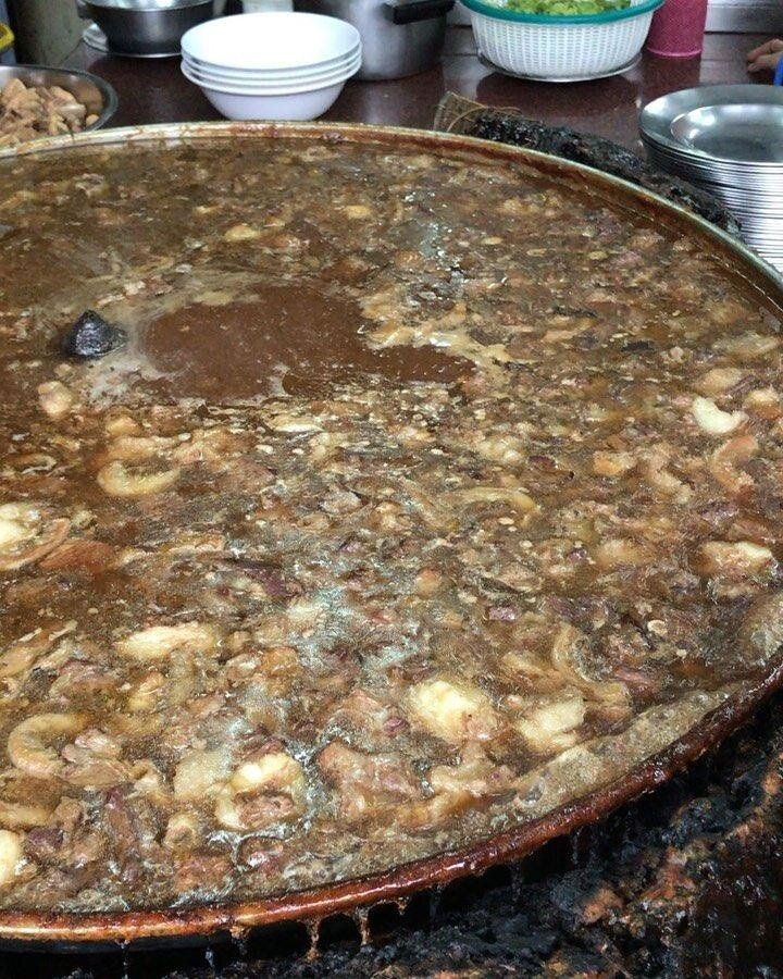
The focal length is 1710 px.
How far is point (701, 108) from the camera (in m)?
1.571
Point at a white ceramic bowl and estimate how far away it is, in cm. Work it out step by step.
Pixel: (271, 40)
Edge pixels: (182, 45), (358, 38)
Size in the image = sqrt((358 - 182)^2 + (45 - 38)^2) = 176 px
Physical size: about 18.1 cm
Distance = focal length * physical size / size in the image = 1710 * 18.1 / 176 = 175.9 cm
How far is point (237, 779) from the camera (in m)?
1.021
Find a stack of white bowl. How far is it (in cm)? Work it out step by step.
Pixel: (271, 64)
Edge pixels: (182, 64), (360, 62)
Size in the image = sqrt((360 - 182)^2 + (64 - 62)^2) = 178 px
Physical size: about 17.9 cm
Distance = focal length * physical size / size in the image = 1710 * 17.9 / 178 = 172.0 cm
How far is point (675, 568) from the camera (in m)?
1.111
